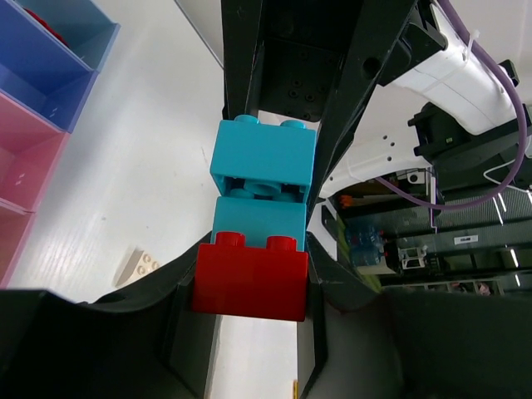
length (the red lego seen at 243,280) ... 31 millimetres
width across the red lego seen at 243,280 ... 19 millimetres
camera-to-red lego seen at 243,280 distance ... 91 millimetres
